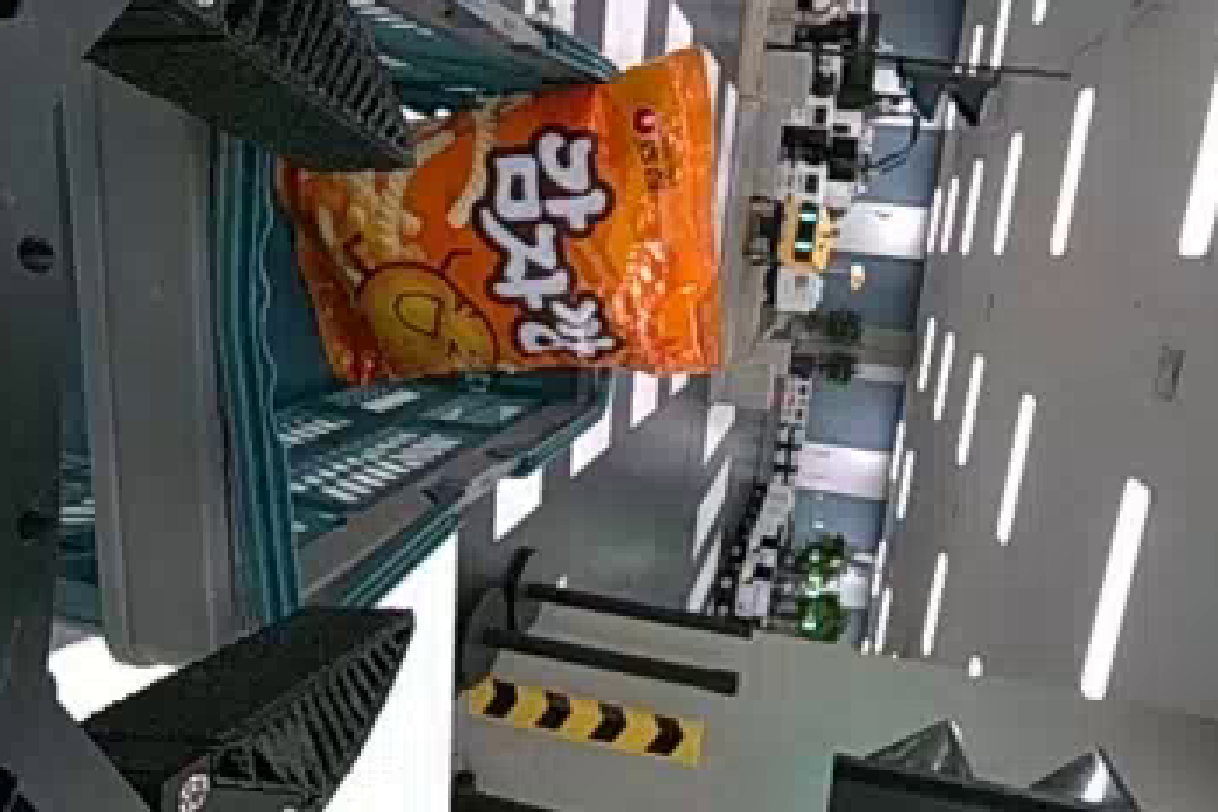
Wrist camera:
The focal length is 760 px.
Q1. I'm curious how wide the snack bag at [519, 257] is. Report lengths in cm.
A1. 13.8 centimetres.

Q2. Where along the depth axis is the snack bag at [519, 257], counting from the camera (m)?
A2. 0.381 metres.

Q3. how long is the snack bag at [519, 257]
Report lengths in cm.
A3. 22.1 centimetres.

